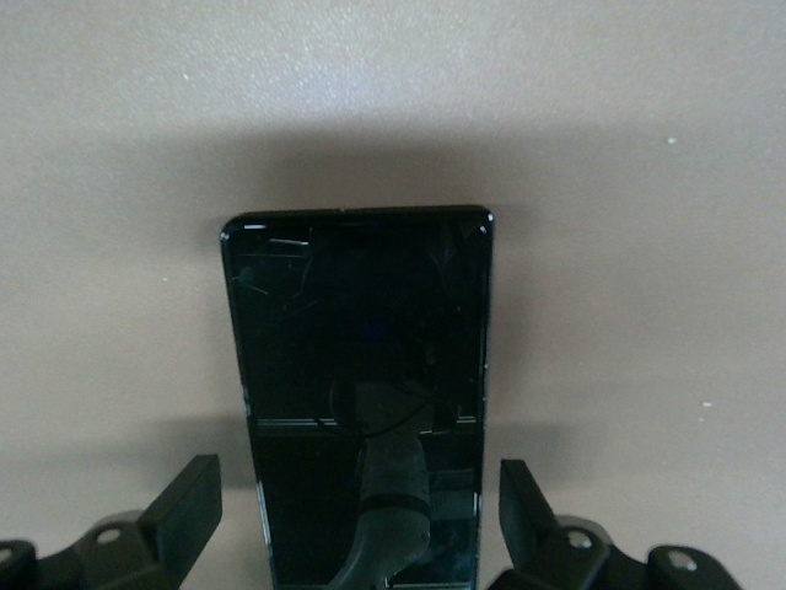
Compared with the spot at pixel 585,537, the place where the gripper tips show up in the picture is higher.
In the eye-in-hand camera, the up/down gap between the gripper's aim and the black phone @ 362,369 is 4.3 centimetres up.
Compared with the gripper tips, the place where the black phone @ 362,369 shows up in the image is higher.
